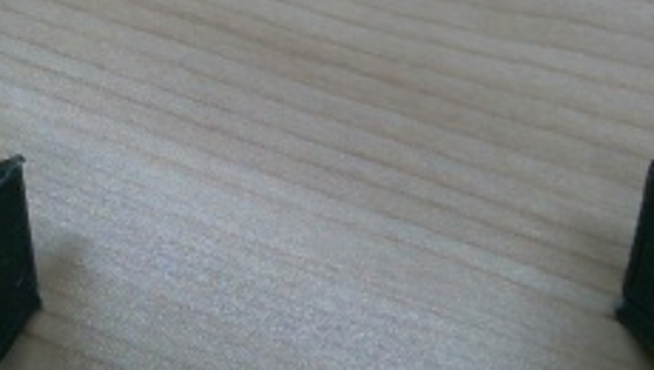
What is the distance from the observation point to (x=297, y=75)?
11.3 centimetres

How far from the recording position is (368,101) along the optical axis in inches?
4.41

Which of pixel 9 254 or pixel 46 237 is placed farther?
pixel 46 237

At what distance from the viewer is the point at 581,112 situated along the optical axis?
4.49 inches

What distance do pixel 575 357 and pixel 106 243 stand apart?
74 mm

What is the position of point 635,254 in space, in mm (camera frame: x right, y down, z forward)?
(41, 9, 87)

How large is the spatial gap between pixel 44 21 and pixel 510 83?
0.293ft

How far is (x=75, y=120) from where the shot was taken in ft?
0.349

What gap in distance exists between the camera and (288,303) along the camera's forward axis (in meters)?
0.097

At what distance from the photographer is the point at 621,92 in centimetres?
11.6

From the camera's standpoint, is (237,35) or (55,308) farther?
(237,35)

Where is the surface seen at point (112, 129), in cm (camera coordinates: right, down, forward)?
(-3.8, -1.0, 10.6)

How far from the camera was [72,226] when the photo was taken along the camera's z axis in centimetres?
9.9

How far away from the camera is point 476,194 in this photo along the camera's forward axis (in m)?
0.106

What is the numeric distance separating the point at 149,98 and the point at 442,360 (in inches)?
2.59

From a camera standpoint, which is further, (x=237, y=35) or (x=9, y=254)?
(x=237, y=35)

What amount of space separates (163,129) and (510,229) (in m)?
0.061

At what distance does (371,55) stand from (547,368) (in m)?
0.060

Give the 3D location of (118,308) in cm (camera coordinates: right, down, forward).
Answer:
(-3.2, 1.9, 9.4)

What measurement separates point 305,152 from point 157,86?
0.098ft

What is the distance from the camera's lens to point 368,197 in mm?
105
